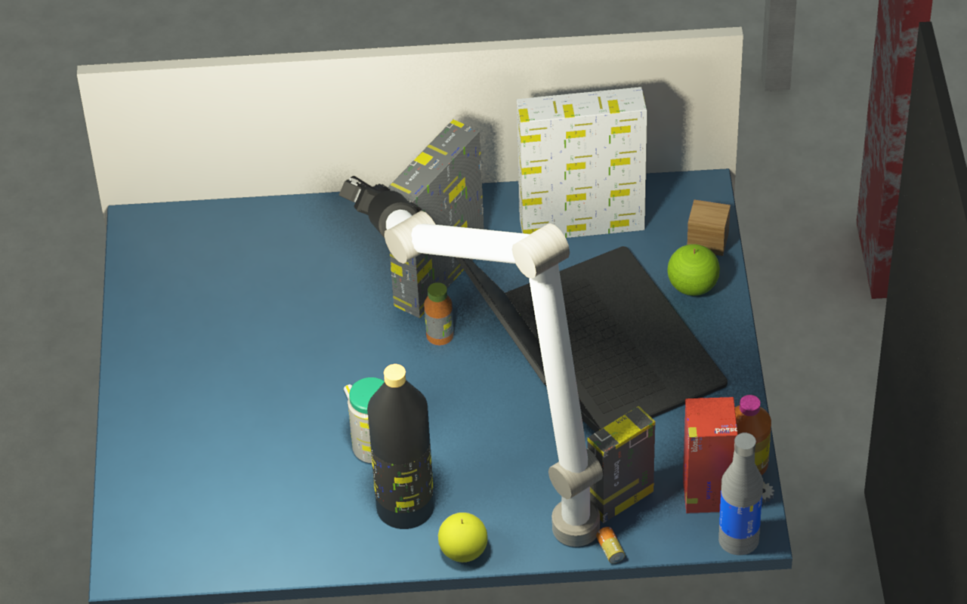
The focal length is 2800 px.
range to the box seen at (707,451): 4.1 m
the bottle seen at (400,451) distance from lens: 4.1 m
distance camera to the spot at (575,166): 4.5 m
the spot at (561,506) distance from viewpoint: 4.1 m
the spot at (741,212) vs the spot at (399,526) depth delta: 1.7 m
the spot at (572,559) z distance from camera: 4.2 m
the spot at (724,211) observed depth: 4.5 m
